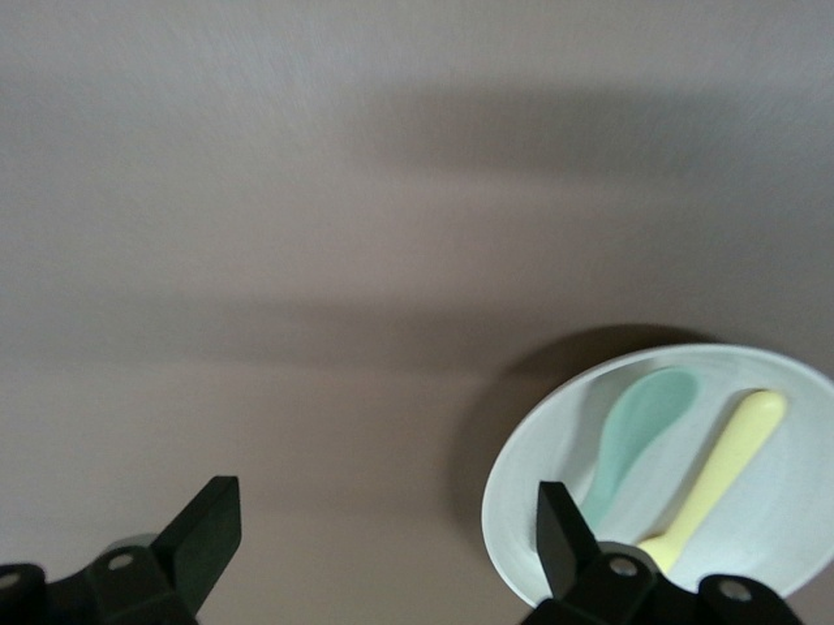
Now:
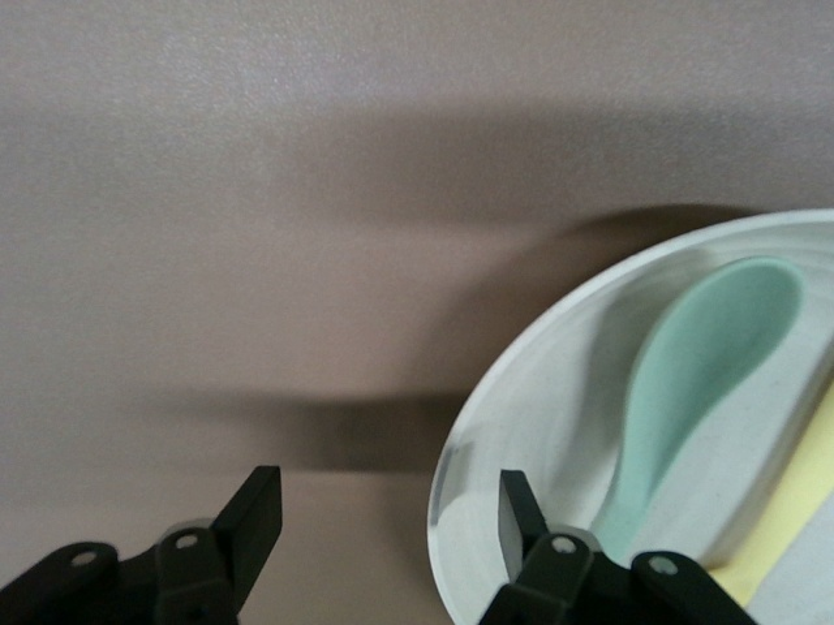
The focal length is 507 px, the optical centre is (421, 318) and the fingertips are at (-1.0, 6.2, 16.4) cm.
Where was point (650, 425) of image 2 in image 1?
[615, 450]
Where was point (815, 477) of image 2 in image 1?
[715, 482]
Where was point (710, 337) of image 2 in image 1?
[651, 405]
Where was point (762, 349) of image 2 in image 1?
[680, 411]
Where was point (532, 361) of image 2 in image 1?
[547, 412]
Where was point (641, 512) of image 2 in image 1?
[610, 500]
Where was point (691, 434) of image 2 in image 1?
[640, 456]
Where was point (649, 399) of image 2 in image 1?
[615, 436]
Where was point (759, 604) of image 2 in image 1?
[686, 559]
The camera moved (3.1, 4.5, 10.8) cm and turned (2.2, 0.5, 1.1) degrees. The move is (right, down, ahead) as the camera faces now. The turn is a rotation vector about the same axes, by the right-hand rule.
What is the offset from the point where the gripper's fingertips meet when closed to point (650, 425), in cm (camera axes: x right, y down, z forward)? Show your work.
In image 1: (615, 450)
Lens distortion: small
With the camera's turn undone = (615, 450) rotated by (-2.2, -0.5, -1.1) degrees = (615, 467)
Shift in y = 467 − 425 = 42 px
Pixels from centre = 467 − 318 = 149 px
Depth = (focal length × move down − pixels from centre × move ahead) / shift = (507 × 4.5 − 149 × 10.8) / 42 = (2281.5 − 1609.2) / 42 = 672.3 / 42 = 16.0 cm
Right of the camera = (x − centre x) × depth / focal length = (650 − 421) × 16.0 / 507 = 7.2 cm
Down from the camera = (y − centre y) × depth / focal length = (425 − 318) × 16.0 / 507 = 3.4 cm
From the fingertips = (right, down, depth) − fingertips = (7.2, 3.4, 16.0) − (-1.0, 6.2, 16.4) = (8.2, -2.8, -0.4) cm
Is that point where the fingertips would close? no
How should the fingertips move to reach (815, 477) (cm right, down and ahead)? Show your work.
In image 1: (715, 482)
Lens distortion: small
With the camera's turn undone = (715, 482) rotated by (-2.2, -0.5, -1.1) degrees = (716, 497)
Shift in x = 716 − 815 = -99 px
Pixels from centre = 716 − 421 = 295 px
Depth = (focal length × move right − pixels from centre × move ahead) / shift = (507 × 3.1 − 295 × 10.8) / (-99) = (1571.7 − 3186) / (-99) = -1614.3 / (-99) = 16.3 cm
Right of the camera ≈ 12.8 cm
Down from the camera ≈ 5.2 cm
From the fingertips = (right, down, depth) − fingertips = (12.8, 5.2, 16.3) − (-1.0, 6.2, 16.4) = (13.8, -1.0, -0.1) cm
Is that point where the fingertips would close? no
